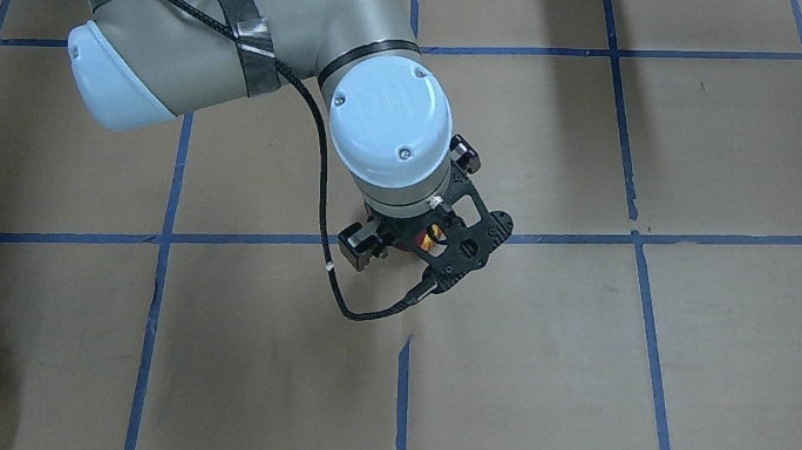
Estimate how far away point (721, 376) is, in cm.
79.8
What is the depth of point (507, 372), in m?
0.792
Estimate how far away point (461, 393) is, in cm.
77.6
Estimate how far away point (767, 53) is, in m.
0.992
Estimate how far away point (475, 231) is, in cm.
64.7
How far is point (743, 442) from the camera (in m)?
0.767
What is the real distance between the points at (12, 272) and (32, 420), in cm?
15.1
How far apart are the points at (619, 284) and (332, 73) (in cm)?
42.7
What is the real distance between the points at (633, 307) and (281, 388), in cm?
35.4
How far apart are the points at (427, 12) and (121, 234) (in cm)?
42.5
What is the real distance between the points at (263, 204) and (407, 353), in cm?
22.0
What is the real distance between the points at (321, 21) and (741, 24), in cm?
63.4
